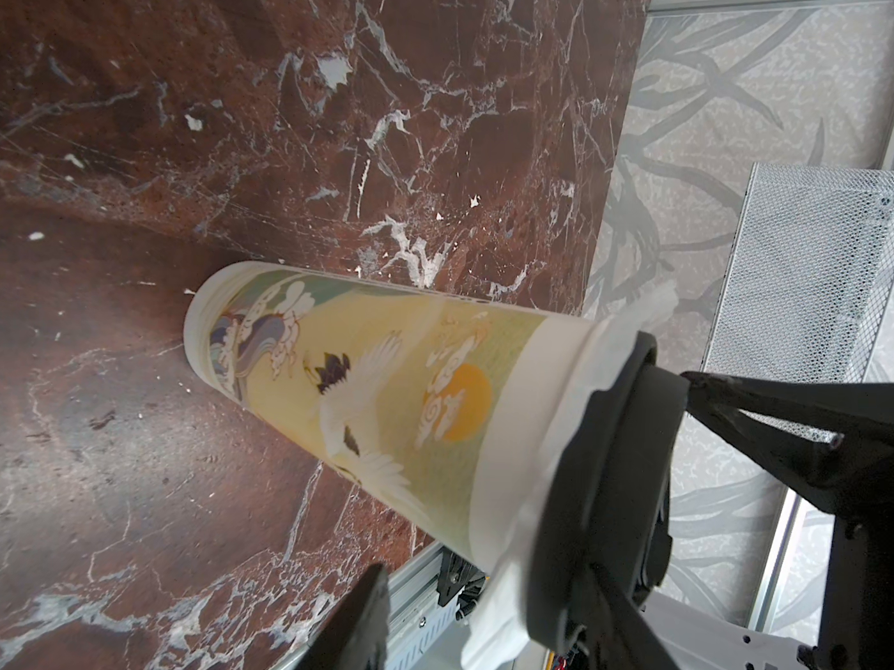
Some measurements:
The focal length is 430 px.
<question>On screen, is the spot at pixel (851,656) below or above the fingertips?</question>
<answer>In the photo, the spot at pixel (851,656) is below the fingertips.</answer>
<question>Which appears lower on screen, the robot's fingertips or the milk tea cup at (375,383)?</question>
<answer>In the shot, the robot's fingertips appear lower than the milk tea cup at (375,383).</answer>
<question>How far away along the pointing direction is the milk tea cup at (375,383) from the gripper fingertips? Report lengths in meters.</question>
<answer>About 0.044 m along the axis.</answer>
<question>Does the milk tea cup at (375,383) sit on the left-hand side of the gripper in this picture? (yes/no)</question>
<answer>Yes.</answer>
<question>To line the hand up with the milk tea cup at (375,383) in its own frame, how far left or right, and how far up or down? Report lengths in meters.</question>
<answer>It's 0.032 m to the left and 0.021 m up.</answer>
